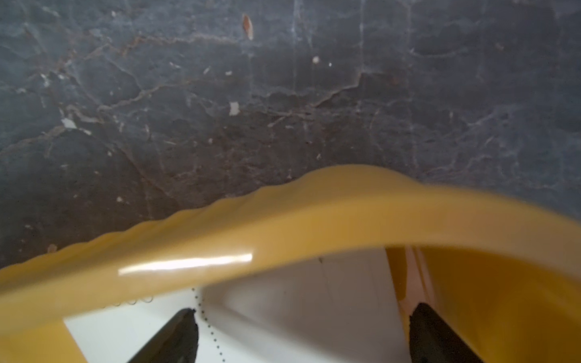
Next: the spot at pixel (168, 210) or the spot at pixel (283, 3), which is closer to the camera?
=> the spot at pixel (283, 3)
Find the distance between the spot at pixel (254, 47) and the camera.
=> 9 centimeters
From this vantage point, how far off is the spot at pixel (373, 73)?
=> 9 centimeters
